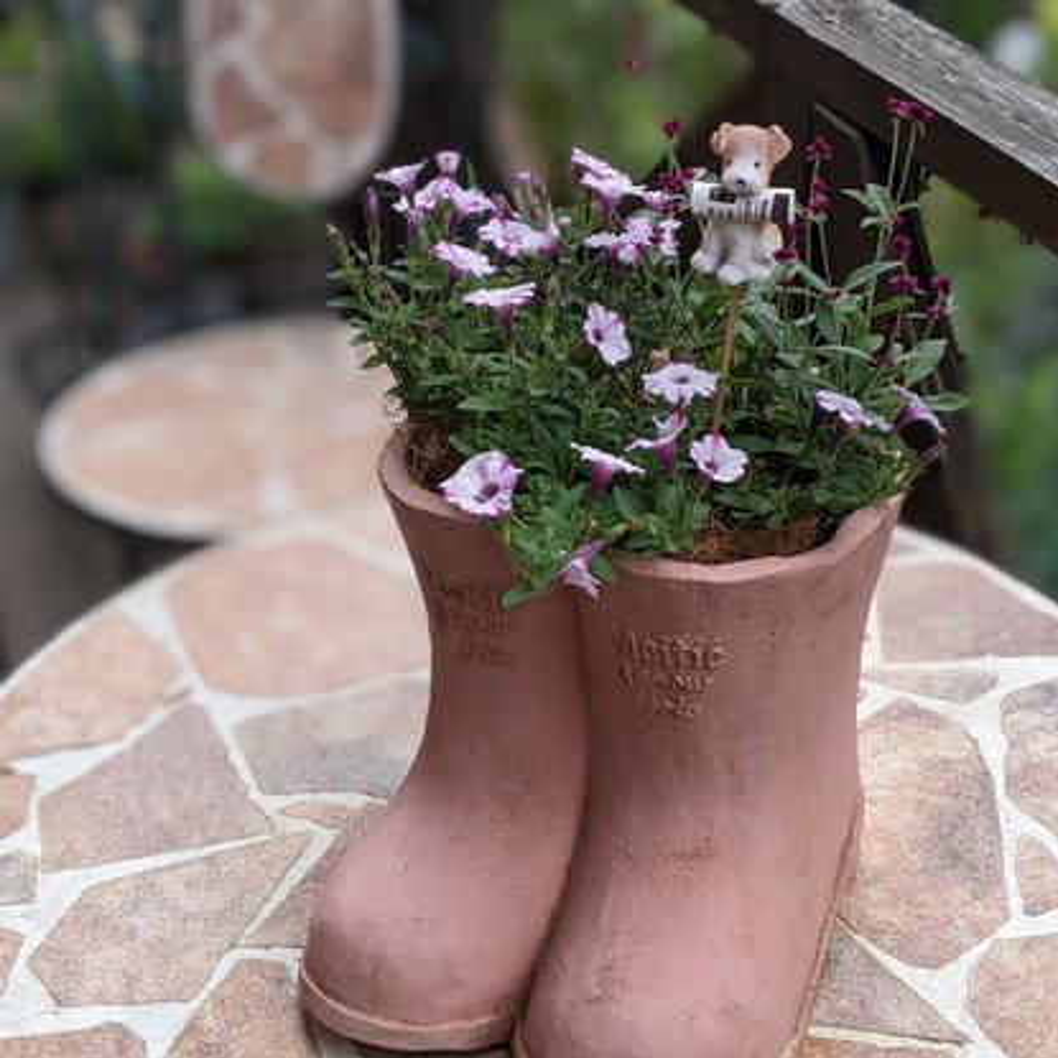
End to end, the small teddy bear figurine spans about 0.06 m.
The distance separating the pair of boot-shaped planters @ (613, 827) and the small teddy bear figurine @ (743, 205) is roughly 0.24 m.
The small teddy bear figurine is approximately 0.03 m in width.
The real-world width of the flower arrangement is close to 0.23 m.
